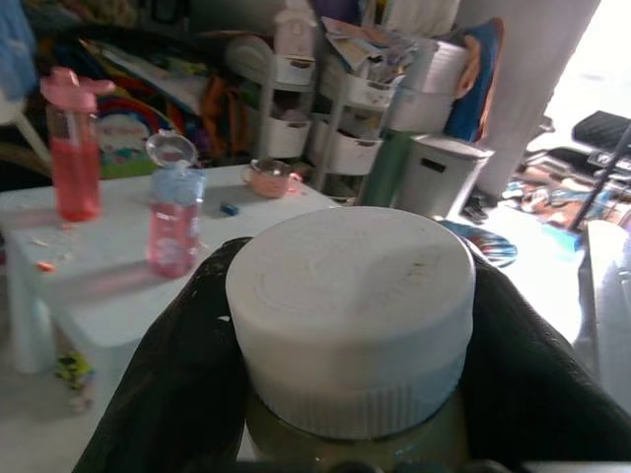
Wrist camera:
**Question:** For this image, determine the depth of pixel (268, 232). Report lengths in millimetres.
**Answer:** 73 millimetres

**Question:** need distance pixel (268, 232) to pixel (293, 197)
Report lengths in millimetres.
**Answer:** 1024 millimetres

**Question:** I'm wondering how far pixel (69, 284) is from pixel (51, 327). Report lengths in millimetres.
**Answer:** 420 millimetres

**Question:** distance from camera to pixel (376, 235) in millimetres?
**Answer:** 70 millimetres

